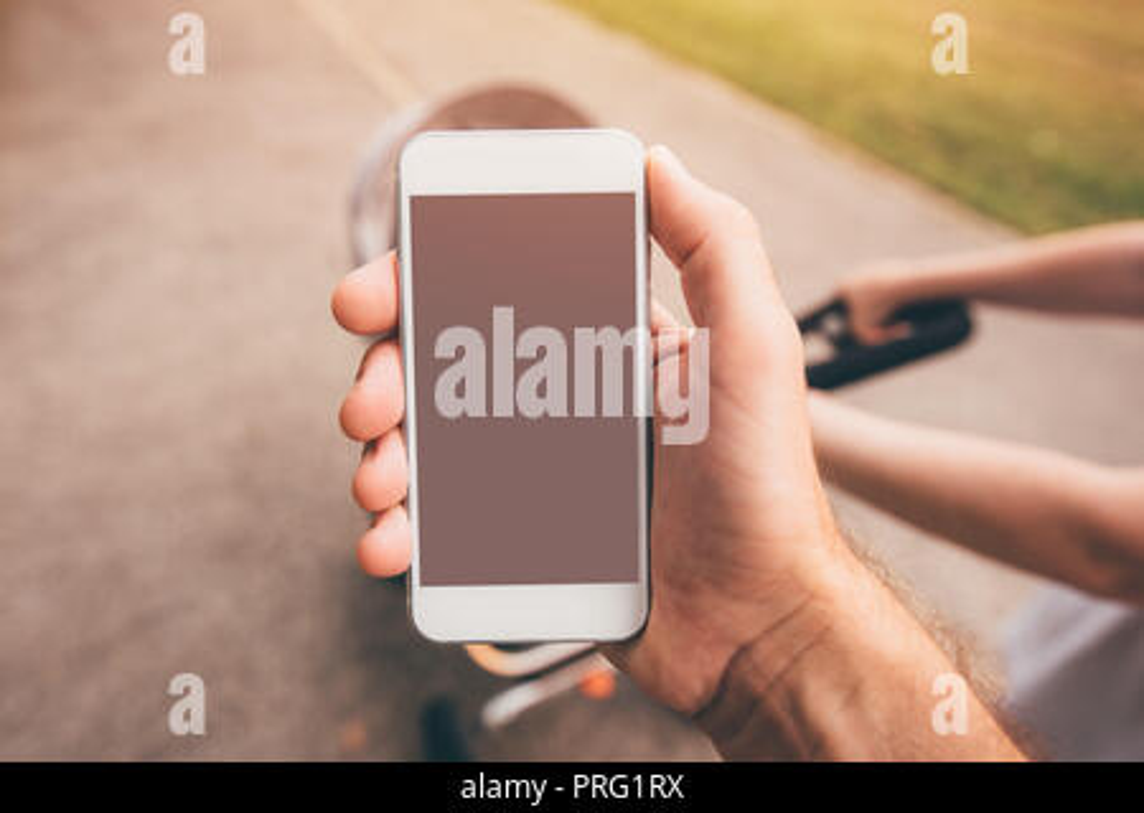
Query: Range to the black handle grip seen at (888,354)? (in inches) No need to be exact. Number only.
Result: 27
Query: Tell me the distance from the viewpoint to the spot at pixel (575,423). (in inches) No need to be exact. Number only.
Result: 21
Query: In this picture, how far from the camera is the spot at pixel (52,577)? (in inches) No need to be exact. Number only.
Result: 37
